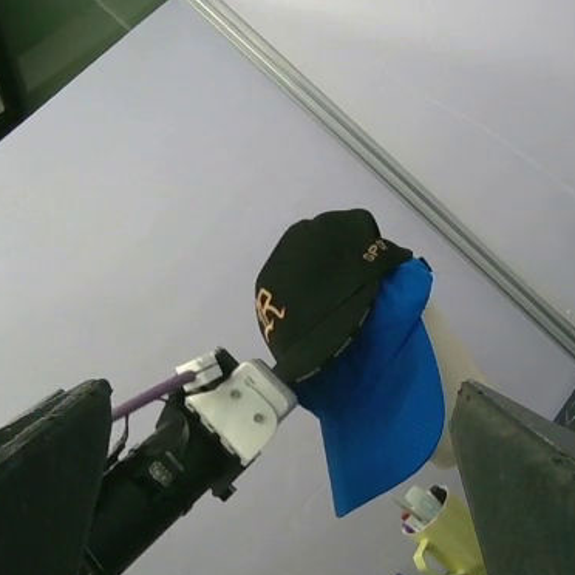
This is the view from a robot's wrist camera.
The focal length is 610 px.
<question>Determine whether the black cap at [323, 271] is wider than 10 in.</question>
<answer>No</answer>
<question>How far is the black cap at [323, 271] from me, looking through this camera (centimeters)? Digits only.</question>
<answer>54.2</answer>
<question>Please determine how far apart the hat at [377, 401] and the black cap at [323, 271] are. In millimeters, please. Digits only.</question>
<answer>124</answer>
